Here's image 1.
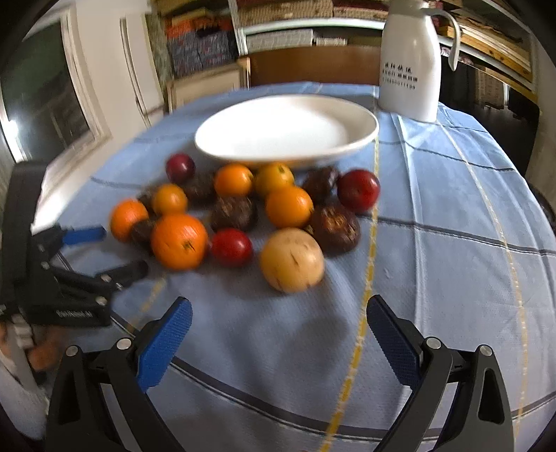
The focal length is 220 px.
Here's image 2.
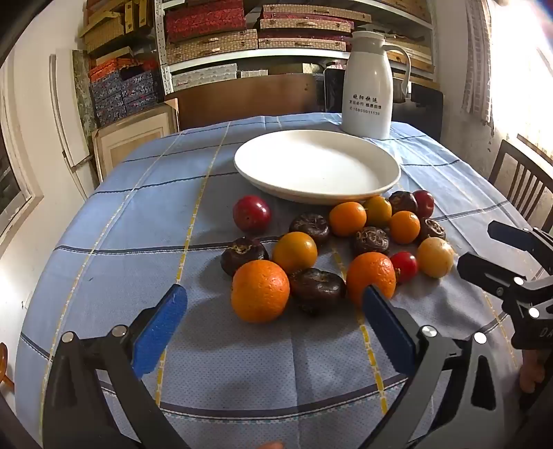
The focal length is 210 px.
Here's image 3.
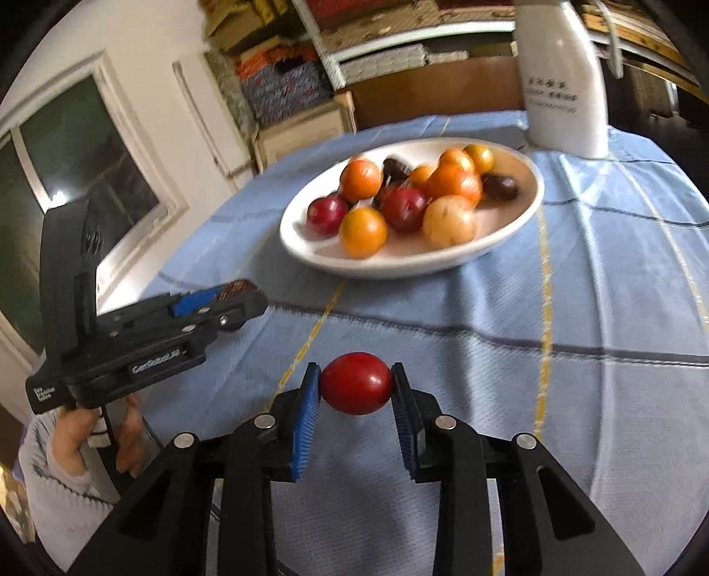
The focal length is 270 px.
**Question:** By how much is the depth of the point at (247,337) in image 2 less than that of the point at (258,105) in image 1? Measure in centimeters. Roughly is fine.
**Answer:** 22 cm.

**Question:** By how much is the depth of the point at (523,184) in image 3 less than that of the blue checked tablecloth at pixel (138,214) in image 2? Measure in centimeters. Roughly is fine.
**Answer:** 8 cm.

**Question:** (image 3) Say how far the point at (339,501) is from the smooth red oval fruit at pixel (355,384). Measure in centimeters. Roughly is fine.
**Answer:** About 7 cm.

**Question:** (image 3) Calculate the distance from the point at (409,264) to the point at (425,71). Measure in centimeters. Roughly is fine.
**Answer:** About 117 cm.

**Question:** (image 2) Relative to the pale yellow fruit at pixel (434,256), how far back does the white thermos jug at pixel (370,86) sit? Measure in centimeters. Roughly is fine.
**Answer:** About 24 cm.

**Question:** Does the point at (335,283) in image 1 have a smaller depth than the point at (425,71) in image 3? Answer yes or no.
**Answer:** Yes.

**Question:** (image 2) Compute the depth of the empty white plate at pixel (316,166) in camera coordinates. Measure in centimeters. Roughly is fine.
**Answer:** About 34 cm.

